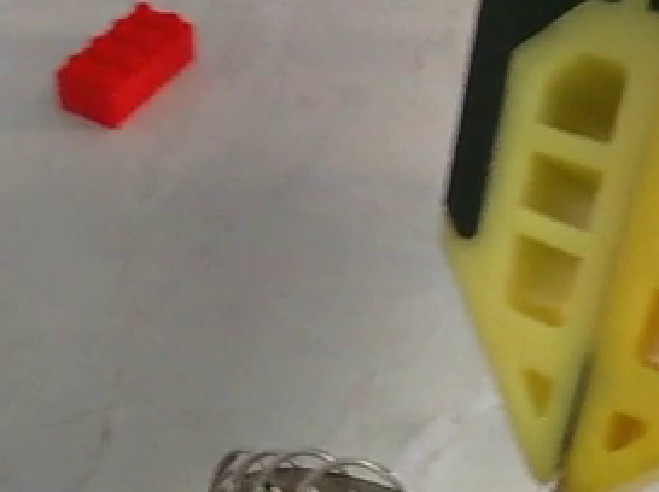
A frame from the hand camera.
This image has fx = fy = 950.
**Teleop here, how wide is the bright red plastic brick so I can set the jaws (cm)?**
Around 3.7 centimetres.

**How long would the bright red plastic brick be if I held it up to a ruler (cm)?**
Around 6.9 centimetres.

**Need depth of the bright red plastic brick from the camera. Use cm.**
Around 41.2 centimetres.

